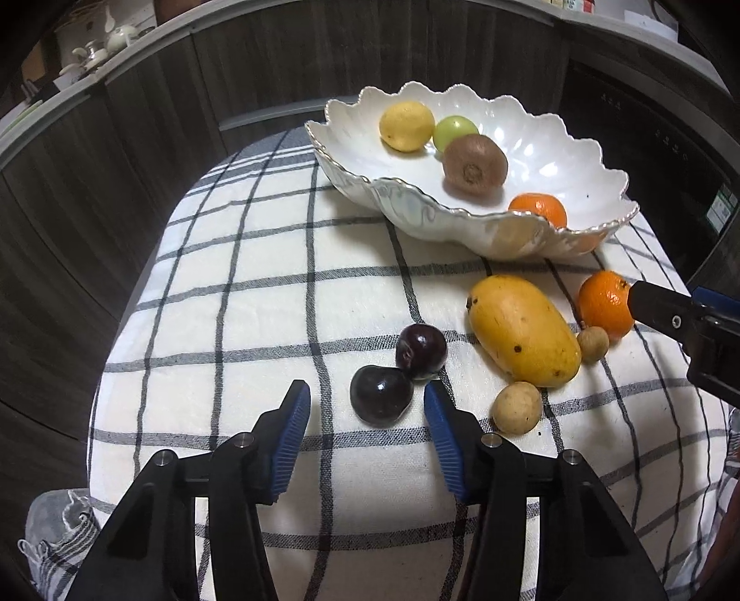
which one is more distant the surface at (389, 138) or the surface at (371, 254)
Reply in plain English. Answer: The surface at (389, 138) is the more distant one.
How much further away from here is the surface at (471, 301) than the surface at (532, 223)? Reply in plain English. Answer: The surface at (471, 301) is farther by 32 millimetres.
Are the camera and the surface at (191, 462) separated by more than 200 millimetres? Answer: No
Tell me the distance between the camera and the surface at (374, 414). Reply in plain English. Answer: Around 122 millimetres.
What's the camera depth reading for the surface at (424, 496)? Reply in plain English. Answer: The camera is 110 millimetres from the surface at (424, 496).
